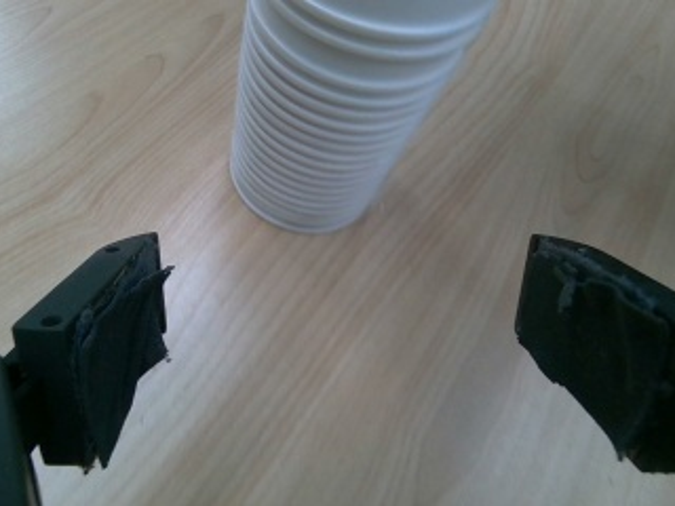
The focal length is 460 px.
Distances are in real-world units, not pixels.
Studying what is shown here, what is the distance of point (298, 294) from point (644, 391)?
138mm

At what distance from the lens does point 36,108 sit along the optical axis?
0.661ft

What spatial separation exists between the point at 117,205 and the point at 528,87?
25.8 centimetres

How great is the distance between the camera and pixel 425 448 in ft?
0.60

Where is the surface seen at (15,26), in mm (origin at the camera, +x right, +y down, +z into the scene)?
(-165, -117, 219)

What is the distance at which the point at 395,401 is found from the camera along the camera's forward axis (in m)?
0.19

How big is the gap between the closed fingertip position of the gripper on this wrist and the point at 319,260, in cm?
9.3

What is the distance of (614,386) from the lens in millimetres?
80

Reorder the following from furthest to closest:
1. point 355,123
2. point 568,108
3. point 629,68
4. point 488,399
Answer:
point 629,68 → point 568,108 → point 488,399 → point 355,123

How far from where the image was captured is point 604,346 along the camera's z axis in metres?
0.08

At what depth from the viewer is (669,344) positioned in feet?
0.23

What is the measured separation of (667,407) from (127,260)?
0.291 feet

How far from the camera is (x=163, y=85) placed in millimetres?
227

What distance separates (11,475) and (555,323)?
0.09 metres

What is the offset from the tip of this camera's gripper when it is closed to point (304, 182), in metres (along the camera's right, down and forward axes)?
(-0.012, -0.035, 0.064)

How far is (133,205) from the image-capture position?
0.635 ft

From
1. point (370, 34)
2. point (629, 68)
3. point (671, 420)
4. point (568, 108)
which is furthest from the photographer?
point (629, 68)

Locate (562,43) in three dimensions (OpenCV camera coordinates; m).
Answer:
(0.156, -0.147, 0.335)

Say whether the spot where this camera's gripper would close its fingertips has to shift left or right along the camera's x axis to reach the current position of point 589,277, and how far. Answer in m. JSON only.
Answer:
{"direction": "right", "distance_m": 0.045}

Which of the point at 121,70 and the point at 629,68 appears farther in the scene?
the point at 629,68

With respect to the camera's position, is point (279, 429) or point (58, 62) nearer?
point (279, 429)

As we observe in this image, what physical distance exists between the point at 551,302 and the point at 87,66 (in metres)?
0.23

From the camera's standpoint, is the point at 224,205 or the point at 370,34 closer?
the point at 370,34

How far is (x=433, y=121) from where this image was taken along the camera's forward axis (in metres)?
0.27

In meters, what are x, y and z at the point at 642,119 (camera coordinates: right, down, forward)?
(0.198, -0.088, 0.317)

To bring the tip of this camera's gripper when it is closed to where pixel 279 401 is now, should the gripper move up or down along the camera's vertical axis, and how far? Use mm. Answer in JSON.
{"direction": "down", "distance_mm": 50}
